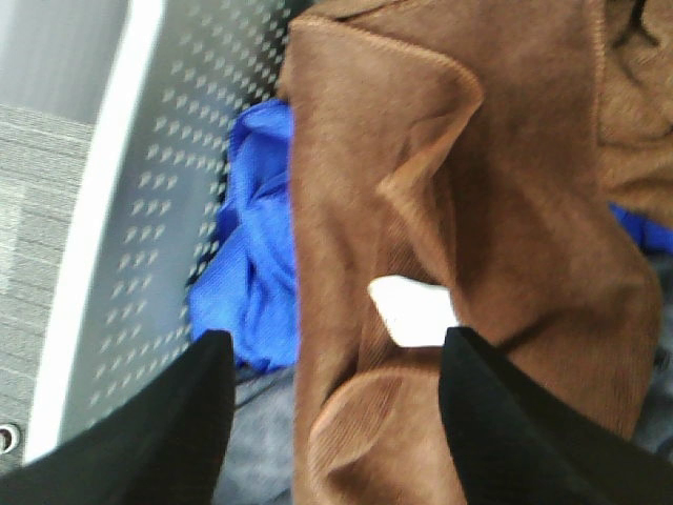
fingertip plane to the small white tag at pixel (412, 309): 62 mm
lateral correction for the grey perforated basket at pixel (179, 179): left
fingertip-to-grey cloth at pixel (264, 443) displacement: 31 mm left, 104 mm down and 88 mm forward
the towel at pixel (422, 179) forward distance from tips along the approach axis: 43 mm
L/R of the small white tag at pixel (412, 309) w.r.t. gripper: right
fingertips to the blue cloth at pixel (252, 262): 137 mm
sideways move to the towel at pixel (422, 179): 26 mm right
